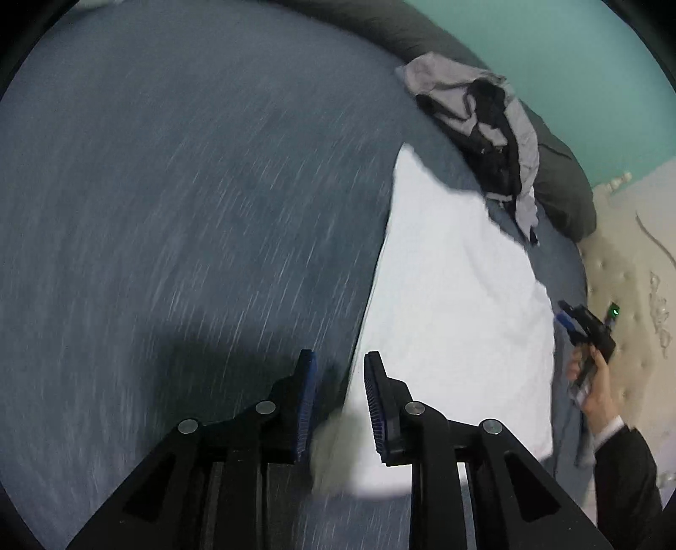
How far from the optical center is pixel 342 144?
0.255m

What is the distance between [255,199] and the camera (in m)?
0.182

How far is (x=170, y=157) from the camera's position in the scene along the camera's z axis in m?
0.150

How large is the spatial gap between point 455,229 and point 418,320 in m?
0.153

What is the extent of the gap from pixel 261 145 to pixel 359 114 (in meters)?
0.177

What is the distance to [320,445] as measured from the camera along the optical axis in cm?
15.8

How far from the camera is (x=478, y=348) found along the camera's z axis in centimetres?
26.7

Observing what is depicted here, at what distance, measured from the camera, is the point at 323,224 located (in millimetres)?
209

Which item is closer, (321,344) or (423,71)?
(321,344)

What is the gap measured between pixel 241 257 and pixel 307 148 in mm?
134

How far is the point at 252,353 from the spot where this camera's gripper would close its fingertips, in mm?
57

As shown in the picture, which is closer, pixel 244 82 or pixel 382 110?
pixel 244 82

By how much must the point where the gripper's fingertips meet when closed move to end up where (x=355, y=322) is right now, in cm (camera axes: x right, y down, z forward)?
(1.4, -0.8, 7.0)

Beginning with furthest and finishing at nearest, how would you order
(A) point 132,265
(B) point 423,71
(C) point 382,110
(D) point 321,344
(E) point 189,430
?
(B) point 423,71, (C) point 382,110, (D) point 321,344, (A) point 132,265, (E) point 189,430

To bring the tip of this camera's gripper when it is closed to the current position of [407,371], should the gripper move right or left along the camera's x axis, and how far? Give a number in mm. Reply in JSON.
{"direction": "right", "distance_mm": 59}

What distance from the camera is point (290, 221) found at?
19.3 cm

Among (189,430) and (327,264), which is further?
(327,264)

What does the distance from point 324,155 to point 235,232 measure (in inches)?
5.02

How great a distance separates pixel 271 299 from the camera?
0.555 ft

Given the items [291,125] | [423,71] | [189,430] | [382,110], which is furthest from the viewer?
[423,71]

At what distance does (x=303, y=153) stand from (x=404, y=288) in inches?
6.17

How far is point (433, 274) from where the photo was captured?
257 millimetres

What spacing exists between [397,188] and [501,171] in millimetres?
394

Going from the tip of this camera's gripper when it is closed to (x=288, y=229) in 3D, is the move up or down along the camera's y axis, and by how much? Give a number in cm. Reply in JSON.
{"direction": "up", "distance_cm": 7.8}

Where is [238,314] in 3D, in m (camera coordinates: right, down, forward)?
(-0.062, 0.017, 0.155)

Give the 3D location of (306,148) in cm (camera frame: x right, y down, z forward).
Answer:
(-3.0, -13.3, 22.5)

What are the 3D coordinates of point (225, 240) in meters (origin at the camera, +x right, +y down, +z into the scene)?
(-0.075, -0.032, 0.162)
